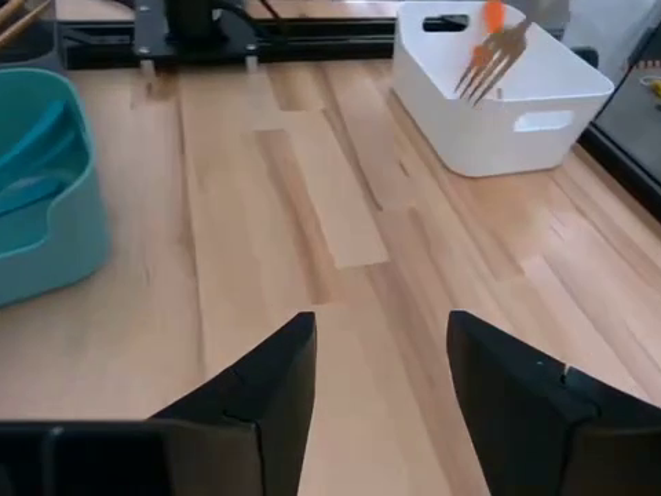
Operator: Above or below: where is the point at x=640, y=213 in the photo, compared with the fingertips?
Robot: Above
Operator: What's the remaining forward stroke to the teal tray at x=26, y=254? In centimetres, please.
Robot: 12.4 cm
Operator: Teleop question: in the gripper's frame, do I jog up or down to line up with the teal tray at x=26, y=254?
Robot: Down
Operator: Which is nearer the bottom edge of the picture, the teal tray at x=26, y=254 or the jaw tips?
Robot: The jaw tips
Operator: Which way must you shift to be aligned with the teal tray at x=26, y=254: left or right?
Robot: Left
